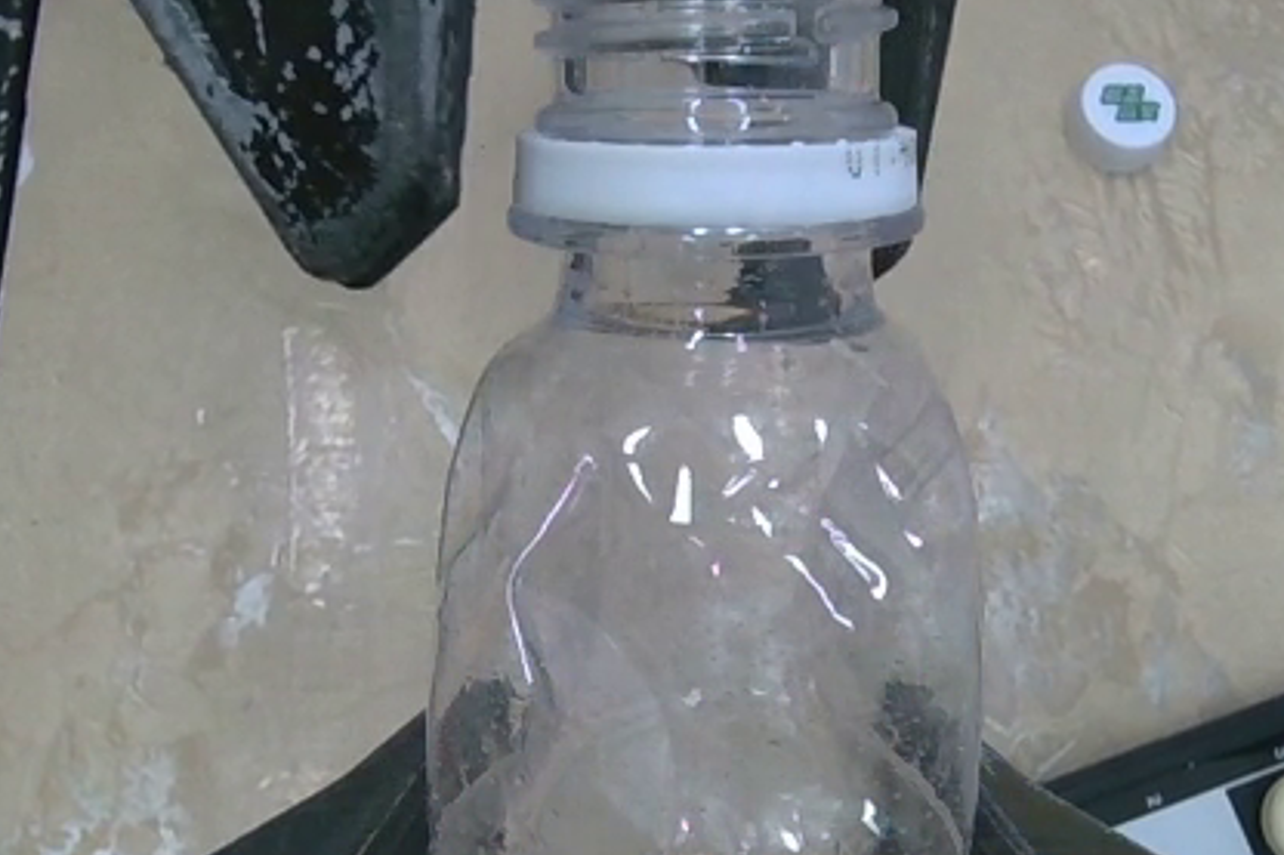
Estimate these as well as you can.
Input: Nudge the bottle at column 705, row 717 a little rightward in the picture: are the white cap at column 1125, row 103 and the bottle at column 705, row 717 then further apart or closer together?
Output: closer together
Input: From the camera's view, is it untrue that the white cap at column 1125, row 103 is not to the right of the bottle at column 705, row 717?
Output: yes
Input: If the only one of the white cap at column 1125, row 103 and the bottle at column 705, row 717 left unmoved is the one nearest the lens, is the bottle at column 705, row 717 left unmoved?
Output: yes
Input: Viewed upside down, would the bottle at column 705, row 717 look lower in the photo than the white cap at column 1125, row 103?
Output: no
